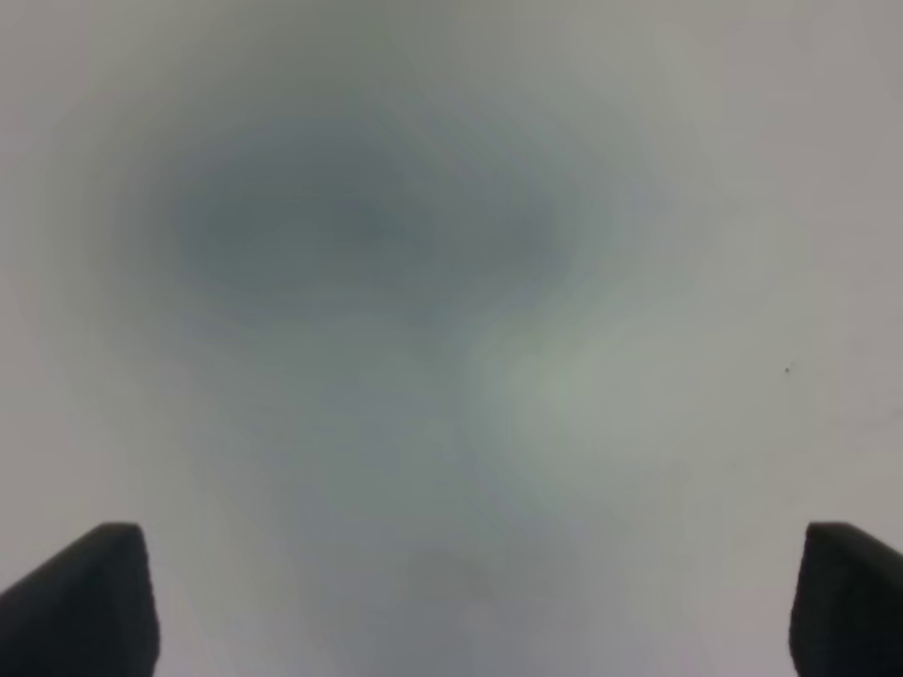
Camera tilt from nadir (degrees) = 15 deg
